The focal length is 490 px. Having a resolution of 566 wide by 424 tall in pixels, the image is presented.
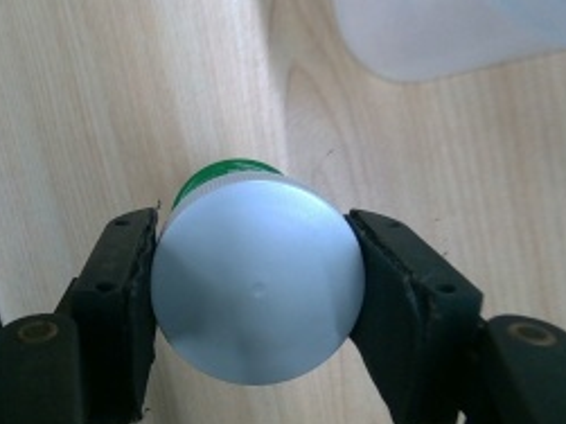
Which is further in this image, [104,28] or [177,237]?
[104,28]

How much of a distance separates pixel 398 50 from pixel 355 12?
0.070ft

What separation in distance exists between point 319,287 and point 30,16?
0.495 feet

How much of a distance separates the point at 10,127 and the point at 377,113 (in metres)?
0.139

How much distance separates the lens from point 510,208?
0.207 meters

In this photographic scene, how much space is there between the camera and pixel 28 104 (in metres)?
0.171

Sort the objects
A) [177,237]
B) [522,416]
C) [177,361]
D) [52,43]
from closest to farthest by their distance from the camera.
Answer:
[522,416] → [177,237] → [52,43] → [177,361]

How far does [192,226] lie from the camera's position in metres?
0.085

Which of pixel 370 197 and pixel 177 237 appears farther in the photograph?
pixel 370 197

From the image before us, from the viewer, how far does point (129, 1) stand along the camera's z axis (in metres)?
0.173

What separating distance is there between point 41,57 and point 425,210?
0.157 m

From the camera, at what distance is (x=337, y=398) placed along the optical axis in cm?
20.5

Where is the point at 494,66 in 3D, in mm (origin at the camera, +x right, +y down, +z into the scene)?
(79, -55, 199)

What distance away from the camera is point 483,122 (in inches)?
7.90

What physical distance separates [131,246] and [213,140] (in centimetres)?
10.6

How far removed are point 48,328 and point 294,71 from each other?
0.143 meters

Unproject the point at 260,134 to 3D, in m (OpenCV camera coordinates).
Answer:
(-0.009, -0.029, 0.186)

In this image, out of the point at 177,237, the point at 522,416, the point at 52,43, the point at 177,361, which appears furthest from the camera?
the point at 177,361

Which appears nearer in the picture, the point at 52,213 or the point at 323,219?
the point at 323,219

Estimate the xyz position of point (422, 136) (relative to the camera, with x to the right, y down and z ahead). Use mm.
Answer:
(52, -29, 197)

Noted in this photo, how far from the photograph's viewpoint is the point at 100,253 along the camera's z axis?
8.1cm

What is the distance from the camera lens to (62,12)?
169 mm

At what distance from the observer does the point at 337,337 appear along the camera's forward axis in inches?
3.67
